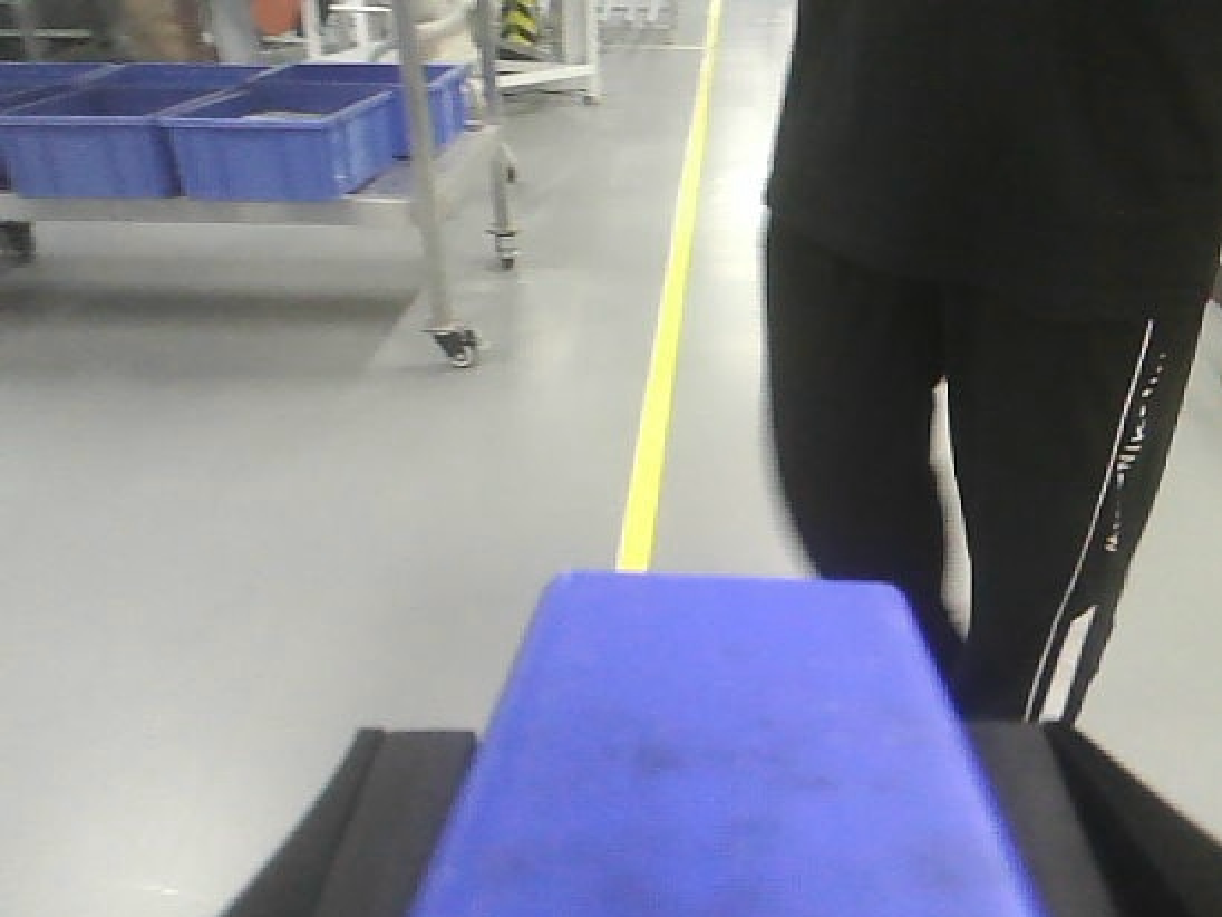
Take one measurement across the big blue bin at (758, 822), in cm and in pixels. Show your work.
True size ≈ 4.2 cm
Opposite edges: (449, 822), (1000, 822)
Size in the image = 1000 - 449 = 551 px
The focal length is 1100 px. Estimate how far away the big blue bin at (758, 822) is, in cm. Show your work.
Depth = focal length · true size / size in the image = 1100 · 4.2 / 551 = 8.4 cm
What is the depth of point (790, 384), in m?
1.126
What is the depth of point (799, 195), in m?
0.983
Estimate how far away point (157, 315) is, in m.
2.832
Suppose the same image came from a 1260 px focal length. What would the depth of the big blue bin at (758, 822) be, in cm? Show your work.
Depth = focal length · true size / size in the image = 1260 · 4.2 / 551 = 9.6 cm
